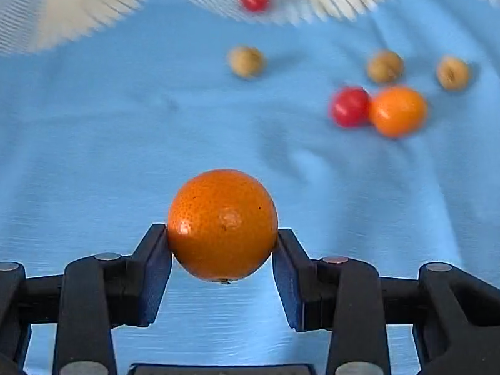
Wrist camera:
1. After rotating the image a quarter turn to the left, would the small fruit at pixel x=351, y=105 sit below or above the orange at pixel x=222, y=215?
above
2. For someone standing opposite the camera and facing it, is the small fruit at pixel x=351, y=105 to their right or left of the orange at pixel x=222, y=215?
left
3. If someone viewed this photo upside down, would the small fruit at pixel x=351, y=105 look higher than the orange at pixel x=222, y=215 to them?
no
